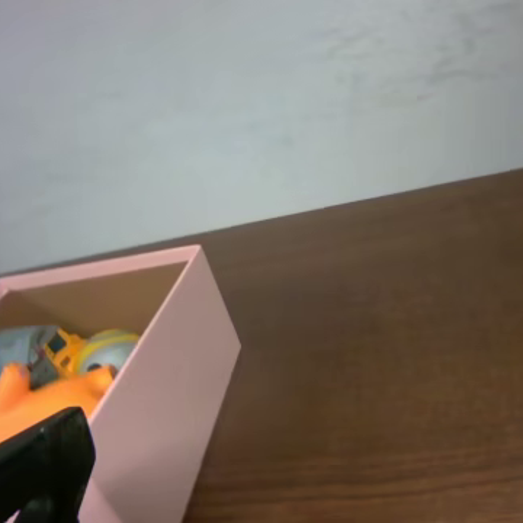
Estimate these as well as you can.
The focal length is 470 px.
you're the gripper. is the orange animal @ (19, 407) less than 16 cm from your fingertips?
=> No
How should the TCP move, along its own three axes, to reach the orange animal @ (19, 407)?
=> 18.8 cm left, 13.3 cm down, 15.3 cm forward
